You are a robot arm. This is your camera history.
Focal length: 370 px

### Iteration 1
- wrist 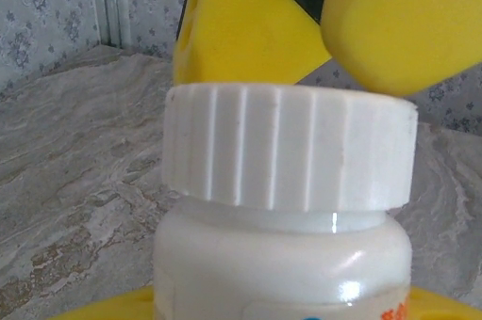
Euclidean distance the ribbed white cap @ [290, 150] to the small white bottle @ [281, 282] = 1.6 centimeters

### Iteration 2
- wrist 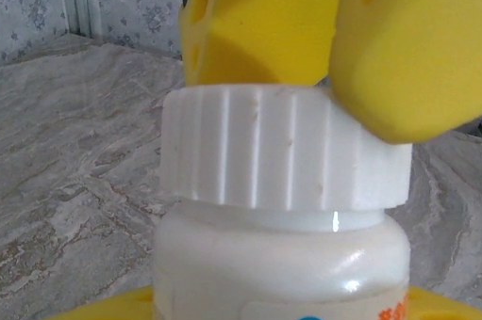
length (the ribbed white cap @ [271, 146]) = 3.7 centimeters
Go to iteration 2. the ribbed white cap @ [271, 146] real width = 1.5 centimeters
